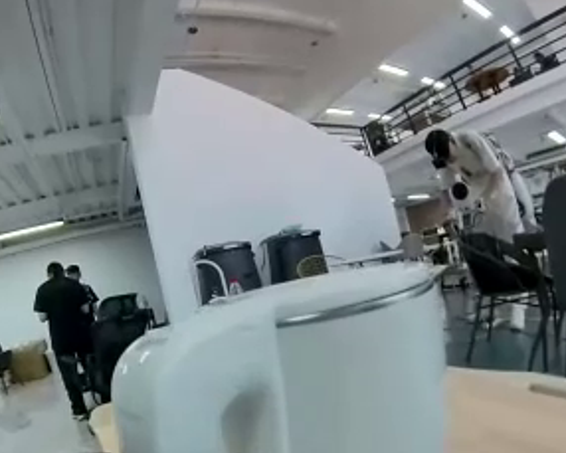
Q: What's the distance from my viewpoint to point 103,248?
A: 4.12 meters
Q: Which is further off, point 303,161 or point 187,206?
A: point 303,161
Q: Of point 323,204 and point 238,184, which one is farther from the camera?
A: point 323,204
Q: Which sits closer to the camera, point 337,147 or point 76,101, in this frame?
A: point 76,101
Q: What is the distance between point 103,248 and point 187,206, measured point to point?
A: 2.34 meters
